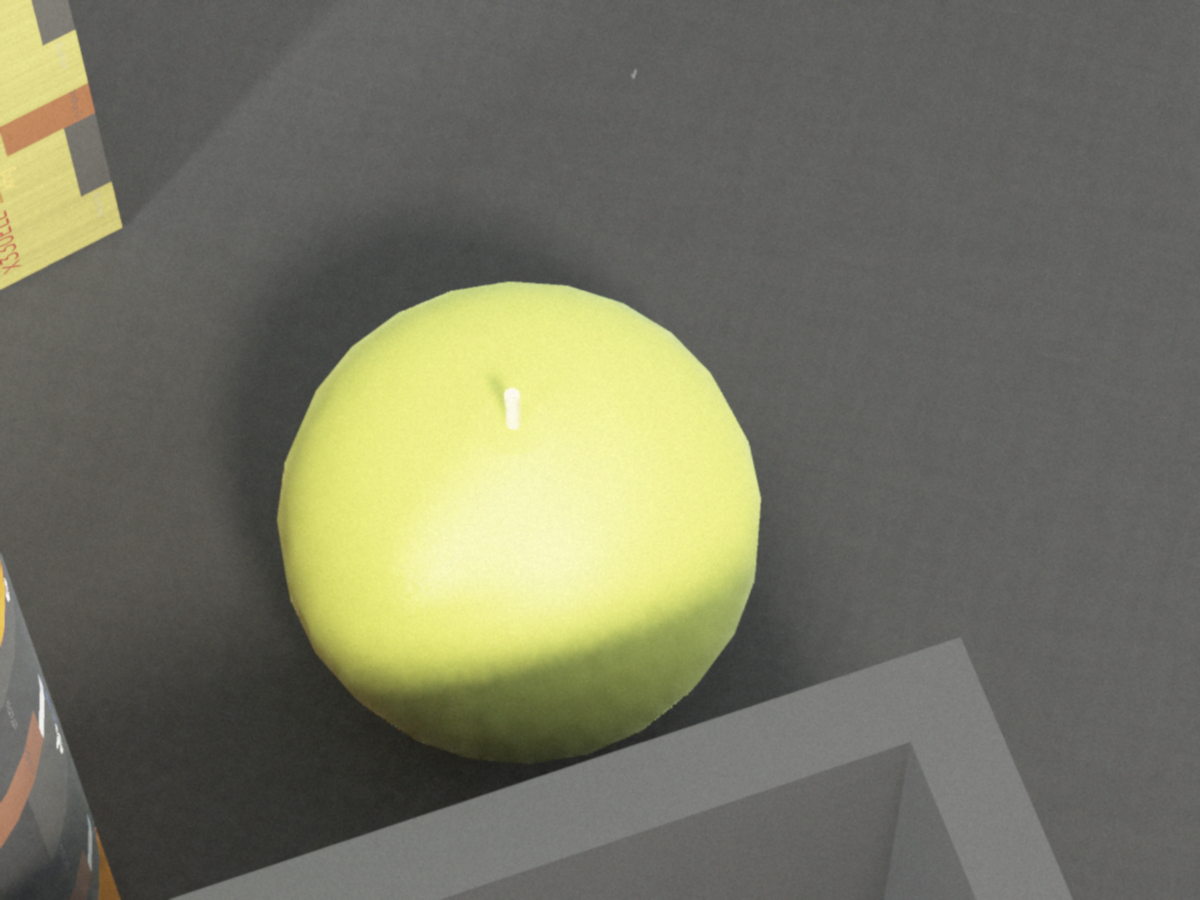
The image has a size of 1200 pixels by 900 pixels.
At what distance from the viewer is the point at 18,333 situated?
75.0 cm

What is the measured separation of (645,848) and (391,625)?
0.089 m

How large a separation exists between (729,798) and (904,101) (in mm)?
229

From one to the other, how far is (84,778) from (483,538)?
0.105m

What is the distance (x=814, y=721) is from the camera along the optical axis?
58.5cm

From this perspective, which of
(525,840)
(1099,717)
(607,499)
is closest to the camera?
(525,840)

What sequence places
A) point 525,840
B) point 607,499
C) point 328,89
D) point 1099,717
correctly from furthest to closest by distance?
1. point 328,89
2. point 1099,717
3. point 607,499
4. point 525,840

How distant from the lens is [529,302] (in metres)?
0.673

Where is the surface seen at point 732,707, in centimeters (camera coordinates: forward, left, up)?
(71.5, -2.4, -4.7)

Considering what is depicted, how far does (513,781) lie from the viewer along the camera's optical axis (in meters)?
0.710

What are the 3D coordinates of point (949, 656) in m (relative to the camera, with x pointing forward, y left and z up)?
(0.589, -0.052, -0.031)

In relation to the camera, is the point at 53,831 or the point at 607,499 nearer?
the point at 53,831

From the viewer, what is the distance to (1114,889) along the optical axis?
0.700 metres

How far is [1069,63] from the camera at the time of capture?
30.50 inches

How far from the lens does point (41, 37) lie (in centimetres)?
69.2

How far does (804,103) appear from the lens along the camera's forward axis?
30.36 inches

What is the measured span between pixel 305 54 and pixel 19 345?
0.083 metres

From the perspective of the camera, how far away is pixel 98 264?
0.757m

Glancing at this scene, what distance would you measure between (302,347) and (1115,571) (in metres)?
0.158

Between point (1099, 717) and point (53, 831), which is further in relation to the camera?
point (1099, 717)

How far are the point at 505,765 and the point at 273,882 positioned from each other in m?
0.140

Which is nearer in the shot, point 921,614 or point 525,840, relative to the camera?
point 525,840

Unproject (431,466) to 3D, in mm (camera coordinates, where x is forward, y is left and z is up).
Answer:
(653, 28, -3)
